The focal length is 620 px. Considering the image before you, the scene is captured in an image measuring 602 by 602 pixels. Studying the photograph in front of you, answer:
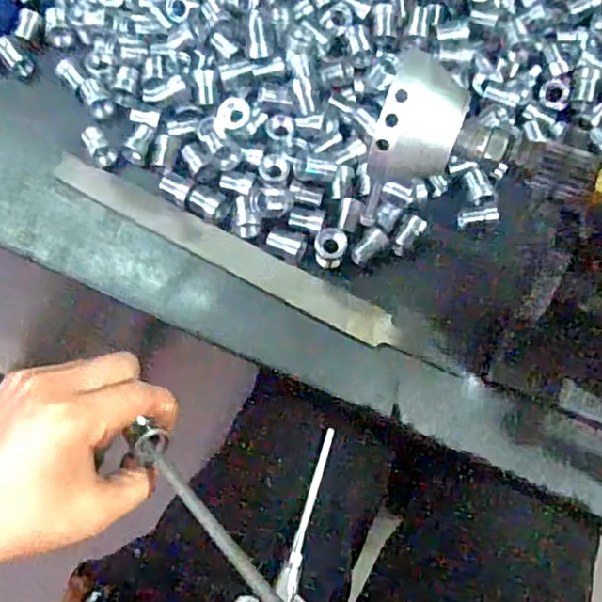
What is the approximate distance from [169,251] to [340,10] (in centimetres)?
20.9

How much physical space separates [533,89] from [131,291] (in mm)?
312

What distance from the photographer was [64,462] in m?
0.272

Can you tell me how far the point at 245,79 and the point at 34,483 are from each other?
0.971ft

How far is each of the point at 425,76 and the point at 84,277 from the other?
10.37 inches

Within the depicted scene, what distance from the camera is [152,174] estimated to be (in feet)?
1.405

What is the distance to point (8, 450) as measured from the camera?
0.899ft

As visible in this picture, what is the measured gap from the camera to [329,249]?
40.4cm

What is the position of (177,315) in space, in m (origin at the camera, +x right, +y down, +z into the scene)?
(-0.080, 0.009, 0.402)

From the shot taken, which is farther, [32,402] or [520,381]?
[520,381]

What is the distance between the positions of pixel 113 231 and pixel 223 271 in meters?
0.081

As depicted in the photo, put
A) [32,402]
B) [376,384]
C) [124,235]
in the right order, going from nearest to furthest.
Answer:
[32,402]
[376,384]
[124,235]

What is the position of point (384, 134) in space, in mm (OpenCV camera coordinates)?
(32, -65, 243)

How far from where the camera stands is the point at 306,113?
41.3cm

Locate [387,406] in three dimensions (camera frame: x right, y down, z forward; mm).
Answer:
(52, 64, 378)

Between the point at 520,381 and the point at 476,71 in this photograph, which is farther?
the point at 476,71

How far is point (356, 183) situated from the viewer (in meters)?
0.419

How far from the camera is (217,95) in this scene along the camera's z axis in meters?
0.428

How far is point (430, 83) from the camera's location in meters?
0.240

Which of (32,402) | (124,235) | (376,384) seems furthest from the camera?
(124,235)

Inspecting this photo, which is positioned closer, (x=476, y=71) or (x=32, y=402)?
(x=32, y=402)

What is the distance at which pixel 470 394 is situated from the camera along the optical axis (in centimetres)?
38.7

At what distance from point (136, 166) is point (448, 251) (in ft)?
0.721
